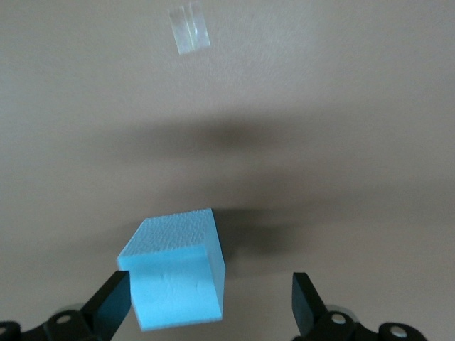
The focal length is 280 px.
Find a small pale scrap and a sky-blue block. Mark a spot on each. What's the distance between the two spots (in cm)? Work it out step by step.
Small pale scrap: pixel (187, 18), depth ≈ 18.0 cm
Sky-blue block: pixel (171, 257), depth ≈ 16.3 cm
Difference in the image plane ≈ 15.2 cm
Depth difference = 18.0 − 16.3 = 1.7 cm
Distance = √(difference in the image plane² + depth difference²) = √(15.2² + 1.7²) = 15.3 cm
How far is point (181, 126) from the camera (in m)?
0.20
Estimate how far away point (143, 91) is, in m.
0.20
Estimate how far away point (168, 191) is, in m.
0.22
